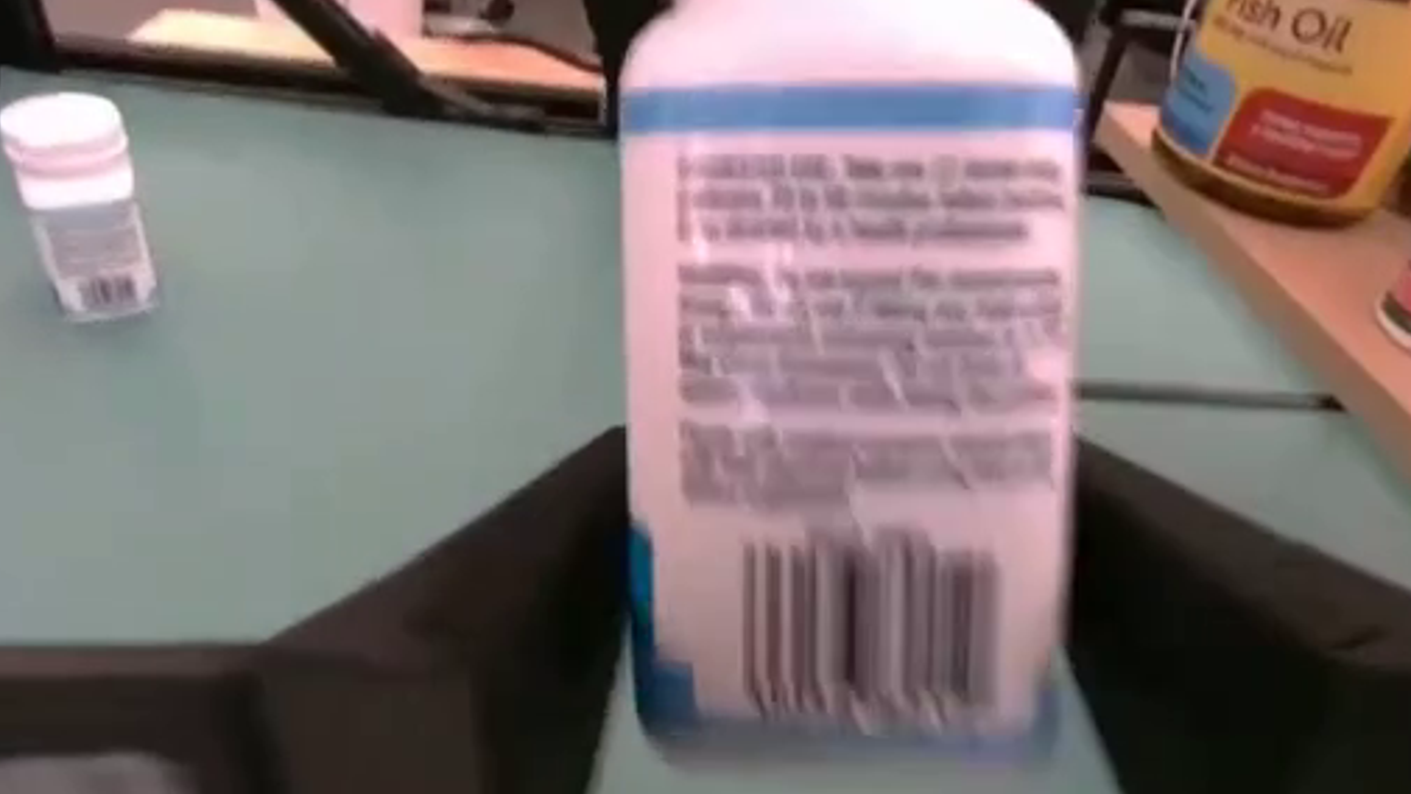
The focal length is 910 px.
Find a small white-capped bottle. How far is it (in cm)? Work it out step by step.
Position in the image: (74, 202)
Opposite edges: (50, 93), (117, 317)
Size in pixels = sqrt((117 - 50)^2 + (317 - 93)^2) = 234 px
Actual size: about 9.3 cm
Depth = focal length * actual size / size in pixels = 910 * 9.3 / 234 = 36.2 cm
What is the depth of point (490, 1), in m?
2.75
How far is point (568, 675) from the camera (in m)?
0.08
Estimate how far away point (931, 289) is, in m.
0.07
